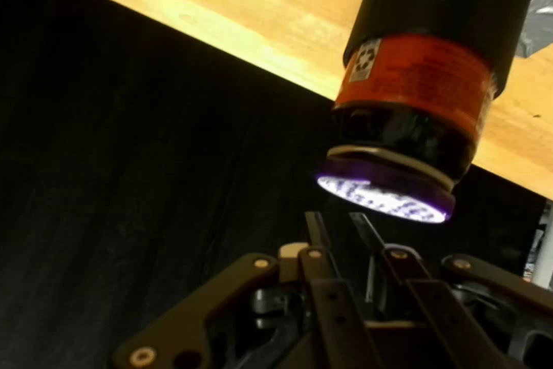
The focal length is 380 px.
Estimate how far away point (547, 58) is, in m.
0.247
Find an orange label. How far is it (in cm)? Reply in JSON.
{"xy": [416, 70], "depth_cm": 16.0}
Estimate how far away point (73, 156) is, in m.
0.579
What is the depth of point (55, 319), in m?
0.579
